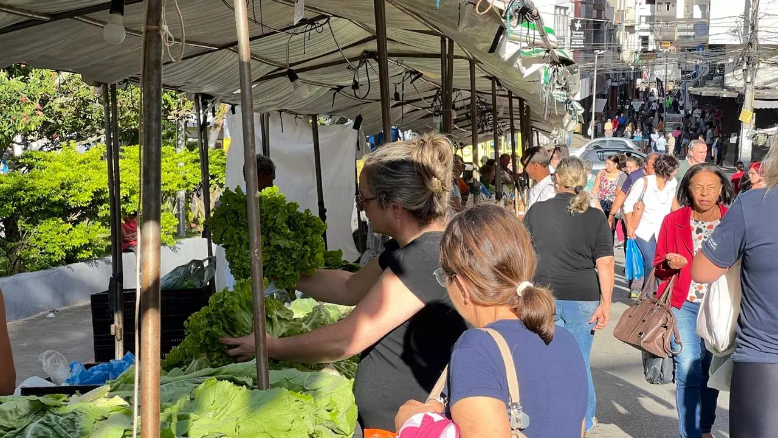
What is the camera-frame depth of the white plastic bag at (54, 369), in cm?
449.6
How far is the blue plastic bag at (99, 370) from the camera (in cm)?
432.0
